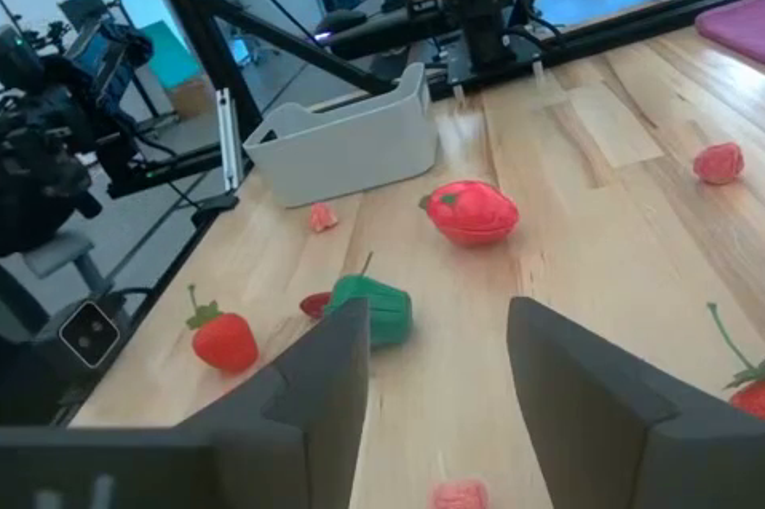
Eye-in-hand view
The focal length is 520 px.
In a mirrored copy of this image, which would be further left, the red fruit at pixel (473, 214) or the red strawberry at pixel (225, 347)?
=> The red fruit
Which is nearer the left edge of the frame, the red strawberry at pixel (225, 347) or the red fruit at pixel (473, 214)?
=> The red strawberry
